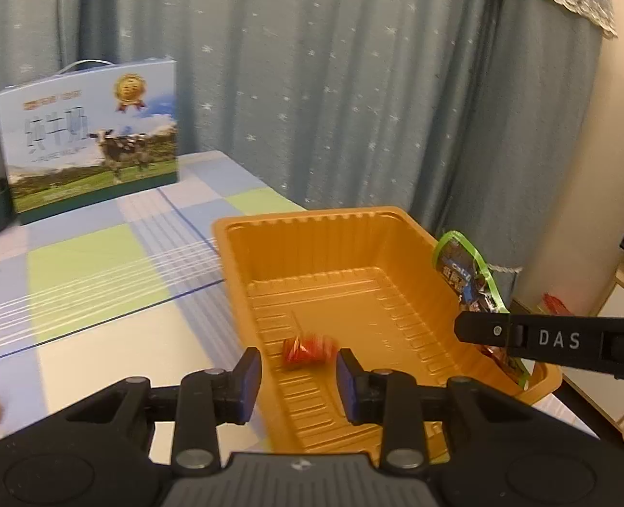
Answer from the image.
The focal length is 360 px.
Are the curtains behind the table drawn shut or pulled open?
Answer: Drawn shut
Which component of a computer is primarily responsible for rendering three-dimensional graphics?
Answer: The graphics processing unit
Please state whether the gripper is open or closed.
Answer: The gripper is open.
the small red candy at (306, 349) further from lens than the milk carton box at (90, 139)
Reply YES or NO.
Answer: NO
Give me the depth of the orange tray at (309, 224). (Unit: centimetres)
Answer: 36.9
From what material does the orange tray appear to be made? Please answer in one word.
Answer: Plastic
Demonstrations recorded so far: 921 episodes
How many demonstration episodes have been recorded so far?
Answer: A total of 921 episodes have been recorded so far.
